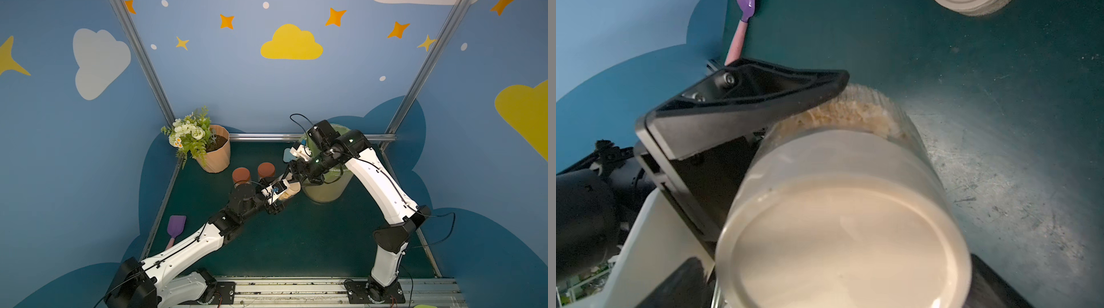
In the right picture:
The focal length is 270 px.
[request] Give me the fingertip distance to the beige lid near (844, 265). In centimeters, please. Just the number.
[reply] 1.3
